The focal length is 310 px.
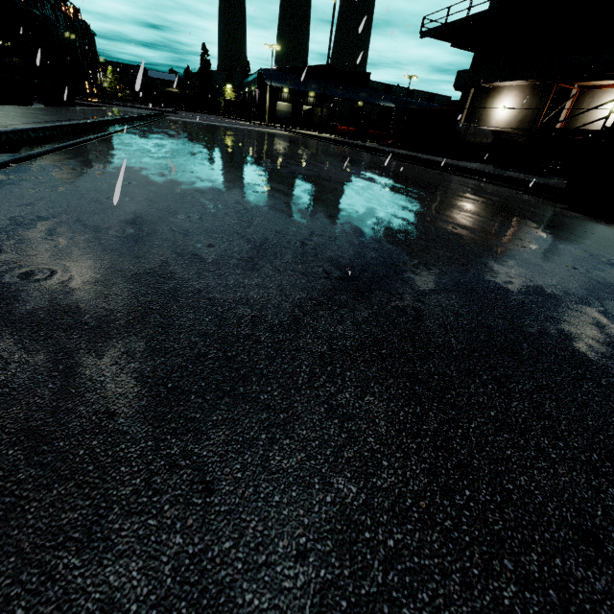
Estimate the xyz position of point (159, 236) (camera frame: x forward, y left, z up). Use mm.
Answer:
(2352, 1128, 540)

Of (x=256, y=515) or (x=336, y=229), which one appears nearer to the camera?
(x=256, y=515)

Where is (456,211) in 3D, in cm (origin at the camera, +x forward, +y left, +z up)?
(474, -230, 147)

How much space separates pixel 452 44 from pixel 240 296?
33.4 meters

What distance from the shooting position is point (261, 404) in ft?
3.57

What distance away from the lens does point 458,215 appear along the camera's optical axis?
449 cm

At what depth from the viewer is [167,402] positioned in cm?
105

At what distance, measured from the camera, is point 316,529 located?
77cm

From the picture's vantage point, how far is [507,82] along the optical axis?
19750 millimetres

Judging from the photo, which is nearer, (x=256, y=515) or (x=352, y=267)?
(x=256, y=515)

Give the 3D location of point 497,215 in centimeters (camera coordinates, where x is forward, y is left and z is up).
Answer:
(488, -303, 146)

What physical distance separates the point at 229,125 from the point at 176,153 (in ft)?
84.8

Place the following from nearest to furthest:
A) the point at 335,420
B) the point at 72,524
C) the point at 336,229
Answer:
the point at 72,524 < the point at 335,420 < the point at 336,229

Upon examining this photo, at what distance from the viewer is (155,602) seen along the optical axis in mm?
624

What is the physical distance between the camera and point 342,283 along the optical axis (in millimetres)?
2023

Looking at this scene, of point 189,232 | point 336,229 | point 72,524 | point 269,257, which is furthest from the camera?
point 336,229

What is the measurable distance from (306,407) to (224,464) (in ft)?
1.10

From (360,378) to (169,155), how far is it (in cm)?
666

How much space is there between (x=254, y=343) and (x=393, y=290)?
3.54ft

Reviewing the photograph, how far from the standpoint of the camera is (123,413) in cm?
99

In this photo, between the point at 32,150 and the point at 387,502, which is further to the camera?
the point at 32,150

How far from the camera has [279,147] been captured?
1191 centimetres

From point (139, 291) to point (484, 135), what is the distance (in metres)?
22.5
